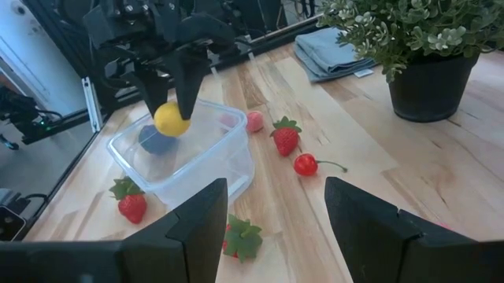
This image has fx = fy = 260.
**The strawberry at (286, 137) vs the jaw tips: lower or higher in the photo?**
higher

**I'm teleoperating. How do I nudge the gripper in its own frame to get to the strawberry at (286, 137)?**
right 2.9 centimetres; down 4.6 centimetres; forward 20.0 centimetres

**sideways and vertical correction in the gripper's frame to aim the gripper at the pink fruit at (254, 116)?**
left 0.9 centimetres; down 4.0 centimetres

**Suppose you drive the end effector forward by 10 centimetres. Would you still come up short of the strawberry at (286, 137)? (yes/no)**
yes

